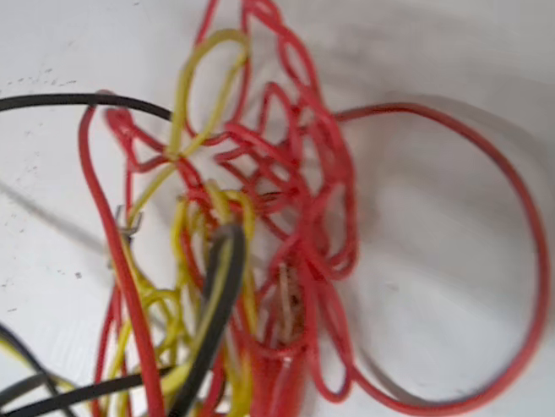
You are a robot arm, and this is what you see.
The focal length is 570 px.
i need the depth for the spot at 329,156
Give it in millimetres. 187
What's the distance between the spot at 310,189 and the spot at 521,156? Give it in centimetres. 5.8
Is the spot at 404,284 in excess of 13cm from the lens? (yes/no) Yes.
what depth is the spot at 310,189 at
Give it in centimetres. 18.9
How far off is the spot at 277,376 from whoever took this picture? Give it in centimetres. 19.0
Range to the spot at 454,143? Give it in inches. 7.0
